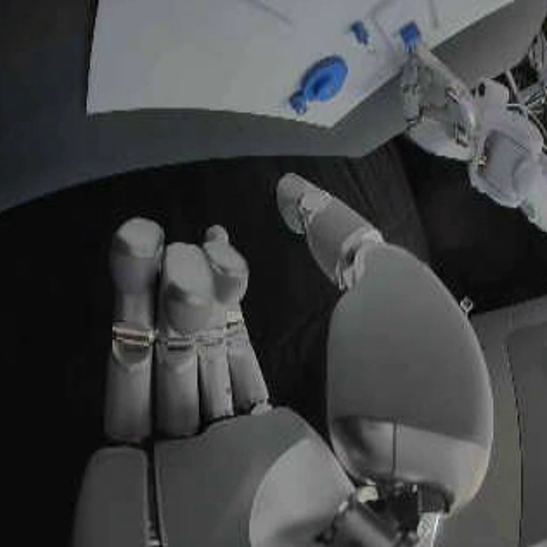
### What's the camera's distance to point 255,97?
0.238 m

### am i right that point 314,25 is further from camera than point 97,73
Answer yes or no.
yes

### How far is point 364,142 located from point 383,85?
0.310 m

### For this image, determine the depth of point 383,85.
0.333 m

